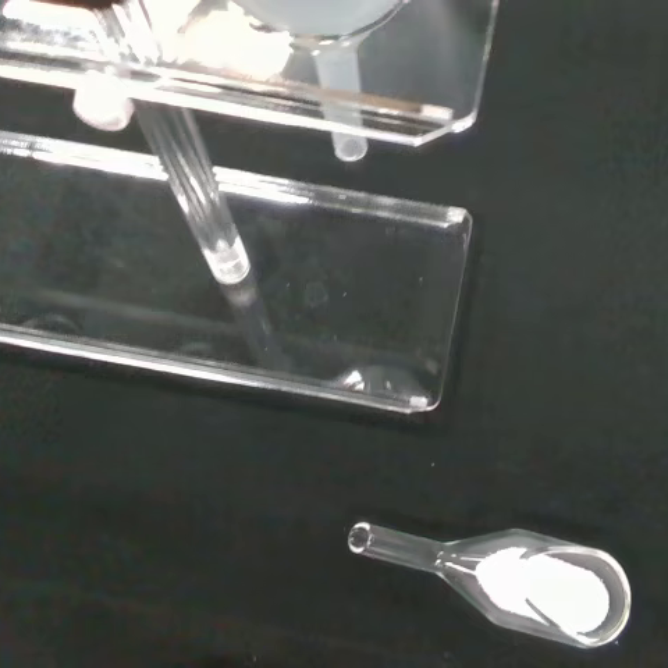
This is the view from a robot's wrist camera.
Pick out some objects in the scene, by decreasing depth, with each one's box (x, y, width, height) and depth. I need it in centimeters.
- glass weighing funnel: [348, 522, 284, 127], 31.7 cm
- white powder: [475, 547, 135, 86], 31.6 cm
- clear glass tube: [96, 0, 154, 285], 27.0 cm

